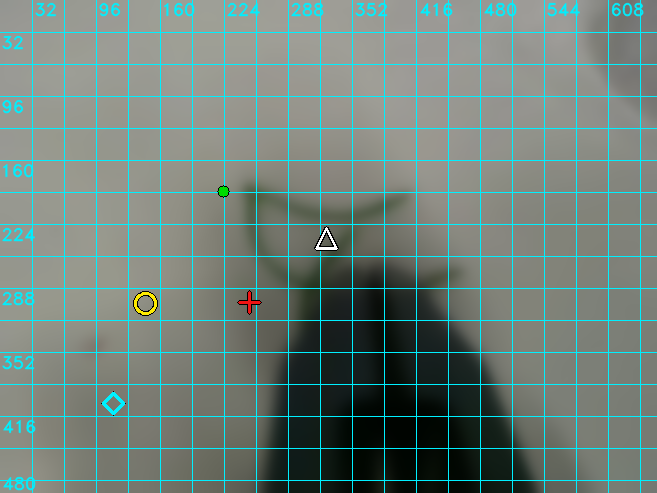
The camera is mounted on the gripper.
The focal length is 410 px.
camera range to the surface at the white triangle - 11.4 cm
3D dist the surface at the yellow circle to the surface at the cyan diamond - 2.3 cm
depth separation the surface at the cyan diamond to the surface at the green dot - 3.3 cm
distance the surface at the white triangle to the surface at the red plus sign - 2.8 cm
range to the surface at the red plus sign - 10.3 cm
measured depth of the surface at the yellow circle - 9.4 cm
